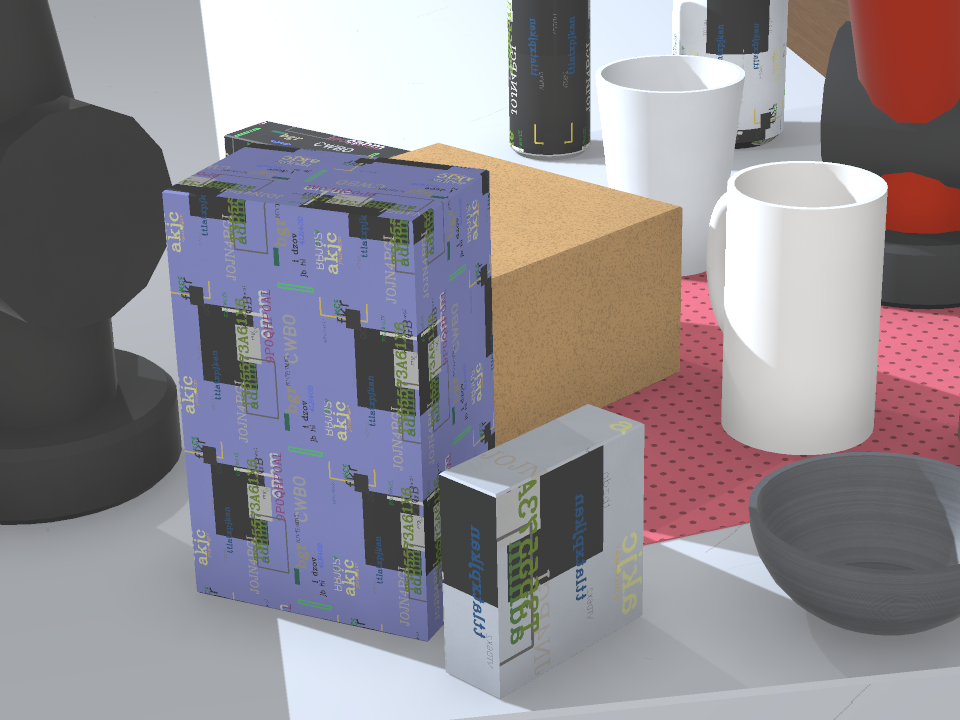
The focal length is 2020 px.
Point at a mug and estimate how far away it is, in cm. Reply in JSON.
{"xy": [798, 303], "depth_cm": 86.6}
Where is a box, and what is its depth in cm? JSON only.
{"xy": [329, 375], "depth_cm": 72.7}
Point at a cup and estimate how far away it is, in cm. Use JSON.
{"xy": [672, 135], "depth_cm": 106.3}
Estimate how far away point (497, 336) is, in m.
0.88
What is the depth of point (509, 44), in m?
1.30
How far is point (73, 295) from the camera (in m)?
0.83
